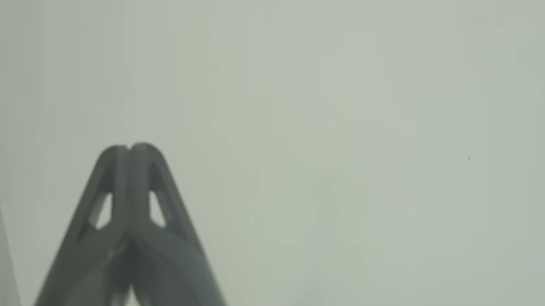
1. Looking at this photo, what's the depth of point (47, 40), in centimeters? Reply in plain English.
The camera depth at point (47, 40) is 59.1 centimeters.
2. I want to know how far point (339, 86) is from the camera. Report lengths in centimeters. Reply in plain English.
From where the picture was taken, point (339, 86) is about 67.2 centimeters away.
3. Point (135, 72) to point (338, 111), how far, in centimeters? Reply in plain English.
distance from point (135, 72) to point (338, 111) is roughly 26.3 centimeters
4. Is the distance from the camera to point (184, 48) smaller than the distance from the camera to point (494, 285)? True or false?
true
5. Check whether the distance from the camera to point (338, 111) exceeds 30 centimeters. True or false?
true
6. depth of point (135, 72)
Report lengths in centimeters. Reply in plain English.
From where the picture was taken, point (135, 72) is about 61.4 centimeters away.
